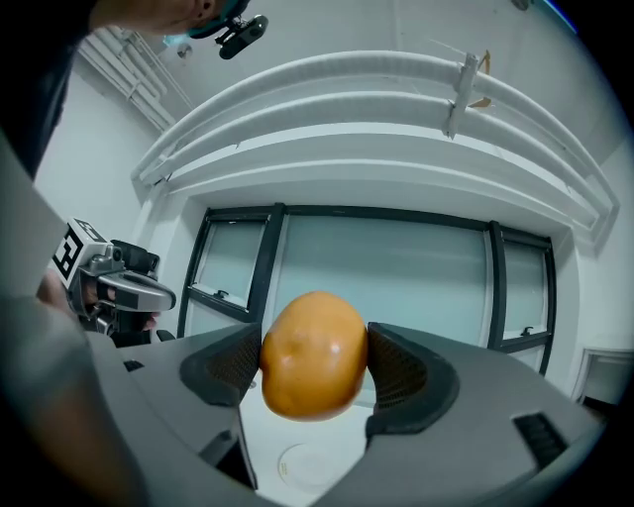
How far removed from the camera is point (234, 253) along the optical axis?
1.28m

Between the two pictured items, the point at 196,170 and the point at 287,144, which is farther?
the point at 196,170

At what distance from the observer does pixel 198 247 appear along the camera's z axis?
135.2cm

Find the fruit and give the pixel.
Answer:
[313,355]

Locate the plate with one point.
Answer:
(298, 463)

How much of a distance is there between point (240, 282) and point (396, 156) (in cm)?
148.1

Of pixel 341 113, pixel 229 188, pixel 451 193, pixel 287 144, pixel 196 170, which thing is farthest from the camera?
pixel 196 170

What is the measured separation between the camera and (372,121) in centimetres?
59.2

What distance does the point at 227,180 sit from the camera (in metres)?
1.08

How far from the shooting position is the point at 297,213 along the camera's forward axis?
3.968 ft

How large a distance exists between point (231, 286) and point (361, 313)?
1.09 m

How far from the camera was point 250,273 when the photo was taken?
3.868 feet

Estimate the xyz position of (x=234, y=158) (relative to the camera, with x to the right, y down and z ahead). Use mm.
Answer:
(-673, -748, 1018)

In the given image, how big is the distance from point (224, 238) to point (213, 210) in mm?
400

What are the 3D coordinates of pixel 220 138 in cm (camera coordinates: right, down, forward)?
(-65.6, -76.6, 77.0)

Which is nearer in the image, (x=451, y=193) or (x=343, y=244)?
(x=451, y=193)

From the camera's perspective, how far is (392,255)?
96.9 centimetres

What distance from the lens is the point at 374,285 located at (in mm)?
948

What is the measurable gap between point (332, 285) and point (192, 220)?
1537 mm
